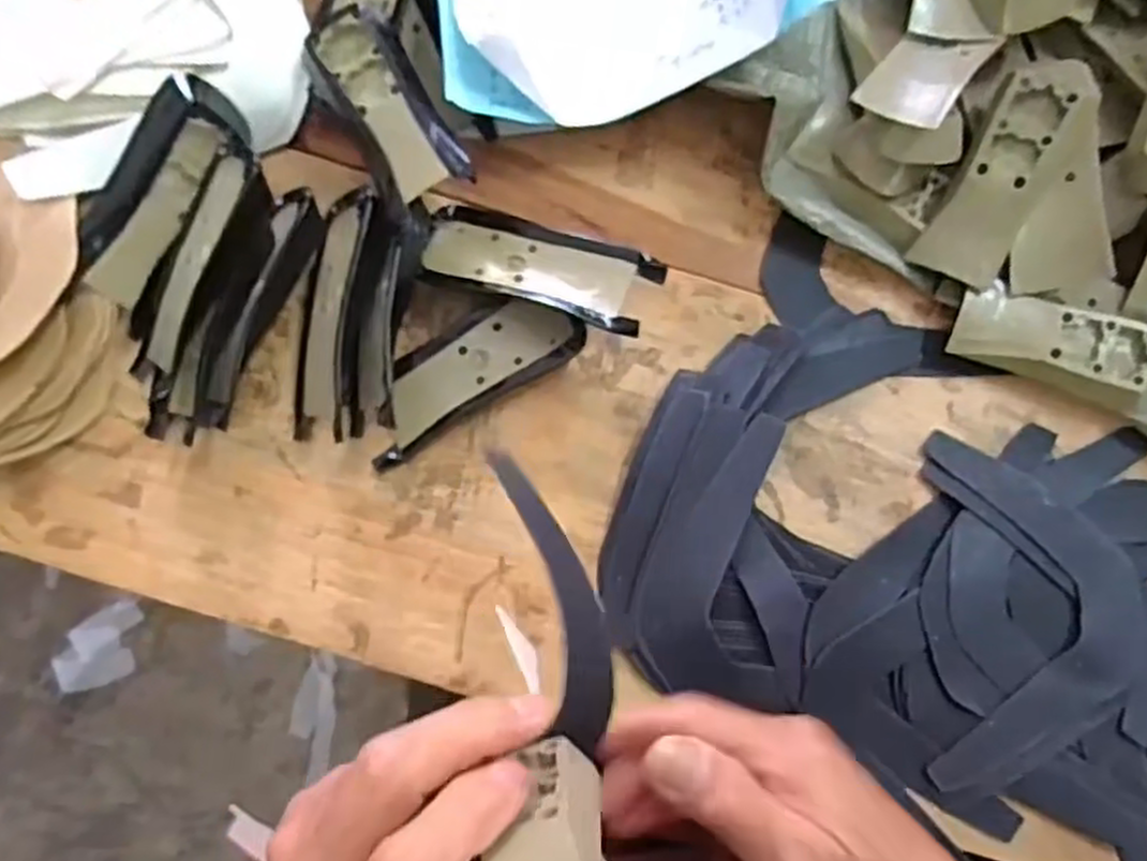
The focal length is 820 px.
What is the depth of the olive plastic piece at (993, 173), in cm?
39.6
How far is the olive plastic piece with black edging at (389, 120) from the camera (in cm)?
37.7
